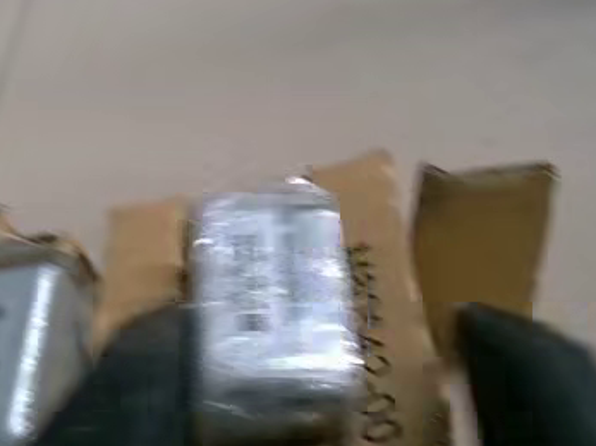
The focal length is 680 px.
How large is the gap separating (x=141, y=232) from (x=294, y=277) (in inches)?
1.82

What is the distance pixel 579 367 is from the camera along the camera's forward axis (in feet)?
0.30

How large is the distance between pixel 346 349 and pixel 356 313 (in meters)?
0.02

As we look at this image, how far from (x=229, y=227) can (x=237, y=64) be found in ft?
0.43

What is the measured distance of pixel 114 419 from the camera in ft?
0.26

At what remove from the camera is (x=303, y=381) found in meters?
0.09

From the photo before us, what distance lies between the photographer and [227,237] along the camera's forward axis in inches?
4.41

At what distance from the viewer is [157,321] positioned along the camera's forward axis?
0.10 meters

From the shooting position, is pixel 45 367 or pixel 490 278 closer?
pixel 45 367

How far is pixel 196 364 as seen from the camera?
0.10 m

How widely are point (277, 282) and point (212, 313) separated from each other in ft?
0.04

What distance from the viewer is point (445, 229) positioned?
129 mm

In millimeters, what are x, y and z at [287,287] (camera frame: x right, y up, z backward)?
(-2, -10, -104)

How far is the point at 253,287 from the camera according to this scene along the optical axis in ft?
0.34

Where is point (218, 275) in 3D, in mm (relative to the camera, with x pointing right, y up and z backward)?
(-13, -8, -107)

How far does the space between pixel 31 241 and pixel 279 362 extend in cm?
6.1

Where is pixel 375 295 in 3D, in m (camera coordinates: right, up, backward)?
(0.013, -0.013, -0.119)

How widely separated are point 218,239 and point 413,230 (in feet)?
0.13

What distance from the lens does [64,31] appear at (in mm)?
267
